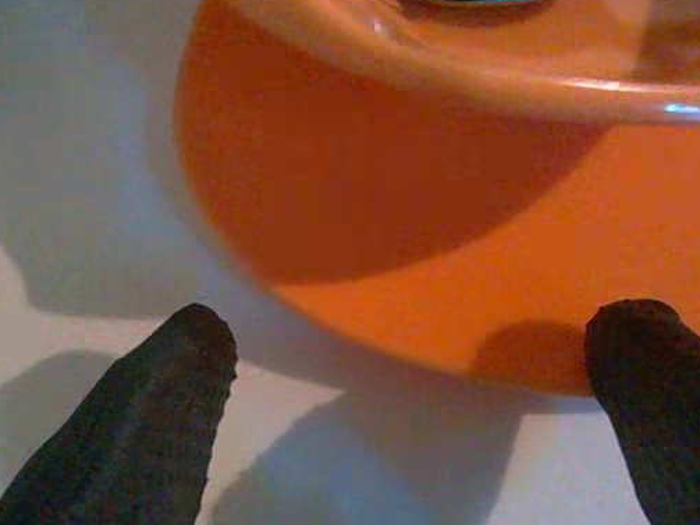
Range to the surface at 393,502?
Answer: It's 10.5 centimeters away.
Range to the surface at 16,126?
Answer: It's 15.6 centimeters away.
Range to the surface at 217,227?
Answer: It's 11.4 centimeters away.
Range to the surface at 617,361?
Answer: It's 8.9 centimeters away.
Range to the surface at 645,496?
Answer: It's 8.0 centimeters away.
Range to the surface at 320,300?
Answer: It's 10.9 centimeters away.
